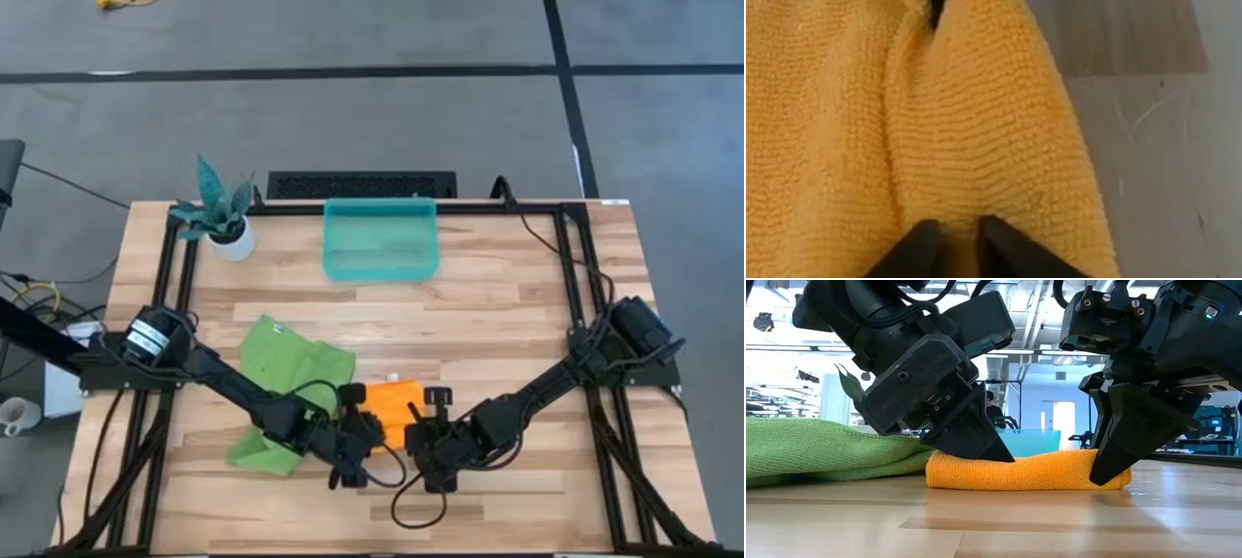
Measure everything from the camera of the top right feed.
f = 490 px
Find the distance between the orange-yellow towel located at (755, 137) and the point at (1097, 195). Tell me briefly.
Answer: 3.1 in
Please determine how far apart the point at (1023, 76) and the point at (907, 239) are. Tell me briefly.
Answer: Around 1.7 in.
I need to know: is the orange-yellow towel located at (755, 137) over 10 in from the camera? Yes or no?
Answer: No
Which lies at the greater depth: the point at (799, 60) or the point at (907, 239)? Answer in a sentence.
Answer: The point at (799, 60) lies farther out.
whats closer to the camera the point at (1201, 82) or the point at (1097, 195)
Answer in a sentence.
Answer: I'd say the point at (1097, 195).
